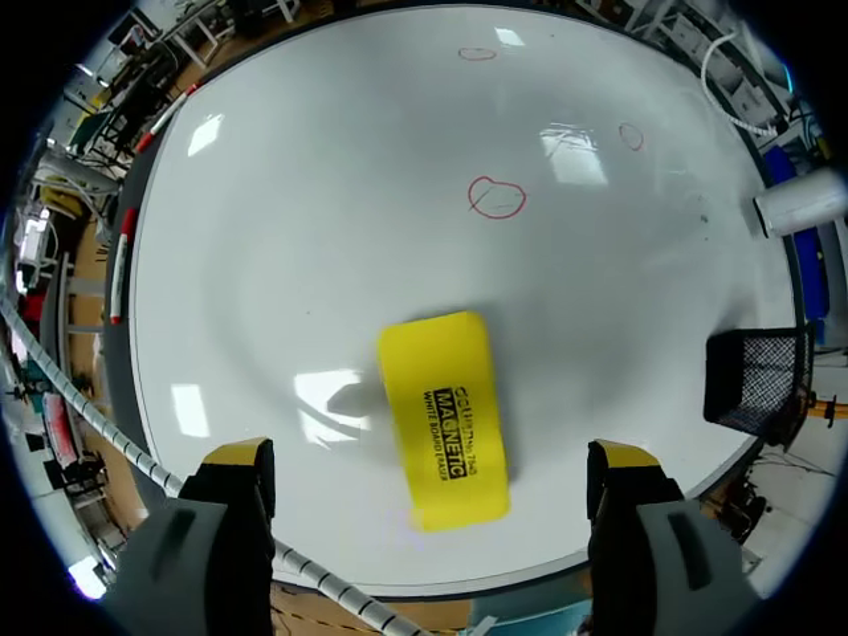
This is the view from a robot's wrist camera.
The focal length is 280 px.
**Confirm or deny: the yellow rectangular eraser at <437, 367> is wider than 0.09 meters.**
no

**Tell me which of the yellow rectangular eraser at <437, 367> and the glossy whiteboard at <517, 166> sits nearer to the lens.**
Going with the yellow rectangular eraser.

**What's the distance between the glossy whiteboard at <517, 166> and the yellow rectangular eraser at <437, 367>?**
My estimate is 5.3 inches.

